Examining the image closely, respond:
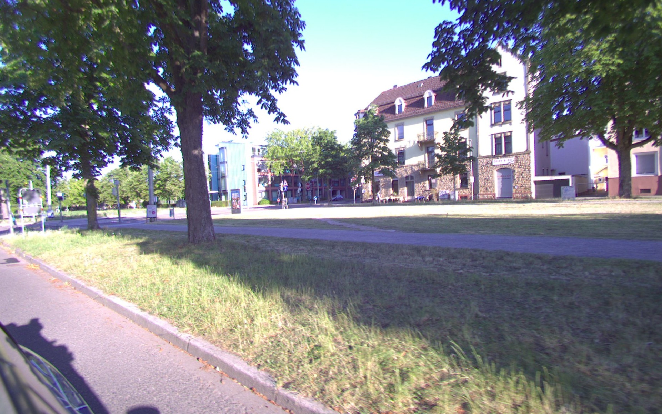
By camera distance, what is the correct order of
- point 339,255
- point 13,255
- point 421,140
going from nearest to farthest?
point 339,255
point 13,255
point 421,140

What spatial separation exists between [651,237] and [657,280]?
333 cm

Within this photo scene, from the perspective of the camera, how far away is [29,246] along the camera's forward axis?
12712 millimetres

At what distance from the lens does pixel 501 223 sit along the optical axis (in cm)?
1159

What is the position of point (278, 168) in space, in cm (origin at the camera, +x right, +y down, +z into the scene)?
(-1012, -766, 7282)

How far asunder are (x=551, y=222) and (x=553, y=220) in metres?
0.73

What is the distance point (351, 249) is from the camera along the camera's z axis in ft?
25.4

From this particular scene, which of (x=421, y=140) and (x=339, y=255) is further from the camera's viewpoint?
(x=421, y=140)

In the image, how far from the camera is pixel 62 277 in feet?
24.2

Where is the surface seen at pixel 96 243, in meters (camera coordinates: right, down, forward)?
(-8.46, 1.34, 12.70)

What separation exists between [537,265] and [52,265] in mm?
10914

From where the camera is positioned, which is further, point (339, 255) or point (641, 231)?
point (641, 231)

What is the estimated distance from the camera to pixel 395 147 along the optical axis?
1902 inches

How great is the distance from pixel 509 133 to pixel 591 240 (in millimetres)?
36230

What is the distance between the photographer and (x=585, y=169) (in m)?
46.1

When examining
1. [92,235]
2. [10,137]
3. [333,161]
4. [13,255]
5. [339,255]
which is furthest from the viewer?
[333,161]

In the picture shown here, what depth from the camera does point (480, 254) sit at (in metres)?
6.14

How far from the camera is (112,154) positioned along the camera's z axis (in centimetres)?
1982

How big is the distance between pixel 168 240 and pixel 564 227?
12212mm

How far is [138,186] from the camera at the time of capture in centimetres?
7093

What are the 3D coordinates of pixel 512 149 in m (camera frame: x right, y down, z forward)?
(20.78, -6.15, 38.34)

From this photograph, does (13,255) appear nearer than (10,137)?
Yes

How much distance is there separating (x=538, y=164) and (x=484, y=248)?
39859 mm
